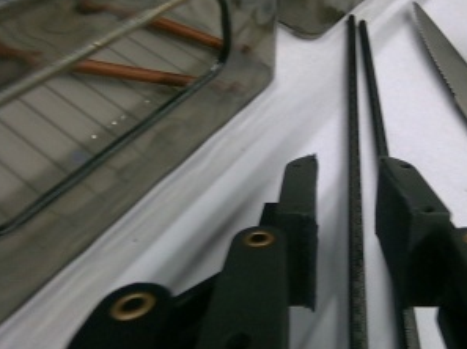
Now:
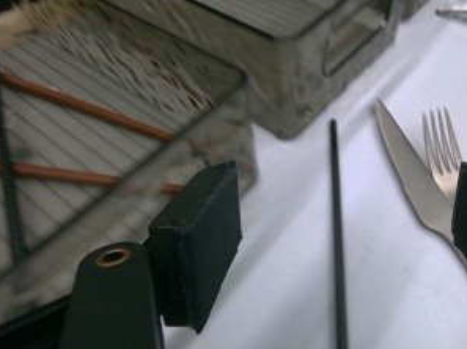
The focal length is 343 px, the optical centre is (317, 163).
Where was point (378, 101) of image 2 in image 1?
[414, 5]
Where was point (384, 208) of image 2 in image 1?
[432, 120]
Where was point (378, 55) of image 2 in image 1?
out of view
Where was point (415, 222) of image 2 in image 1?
out of view
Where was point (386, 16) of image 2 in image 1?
out of view
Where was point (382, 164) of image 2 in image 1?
[425, 73]
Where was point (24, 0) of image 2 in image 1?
out of view
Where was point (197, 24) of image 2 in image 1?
out of view
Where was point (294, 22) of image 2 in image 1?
out of view
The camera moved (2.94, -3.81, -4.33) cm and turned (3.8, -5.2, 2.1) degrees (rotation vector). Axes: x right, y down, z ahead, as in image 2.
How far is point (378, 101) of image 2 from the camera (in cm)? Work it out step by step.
Match in image 1: (414, 5)
Lens distortion: small
With the camera's turn undone = (414, 5) rotated by (-3.8, 5.2, -2.1) degrees = (440, 24)
Parallax in y = 24 − 101 = -77 px
Pixels from centre = 24 − 163 = -139 px
Depth = (focal length × move down − pixels from centre × move ahead) ÷ parallax = (343 × (-3.81) − (-139) × (-4.33)) ÷ (-77) = (-1306.83 − 601.87) ÷ (-77) = -1908.7 ÷ (-77) = 24.8 cm
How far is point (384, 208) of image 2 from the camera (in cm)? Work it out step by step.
Match in image 1: (432, 120)
Lens distortion: small
With the camera's turn undone = (432, 120) rotated by (-3.8, 5.2, -2.1) degrees = (466, 137)
Parallax in x = 466 − 384 = 82 px
Pixels from centre = 466 − 317 = 149 px
Depth = (focal length × move right − pixels from centre × move ahead) ÷ parallax = (343 × 2.94 − 149 × (-4.33)) ÷ 82 = (1008.42 − (-645.17)) ÷ 82 = 1653.59 ÷ 82 = 20.2 cm
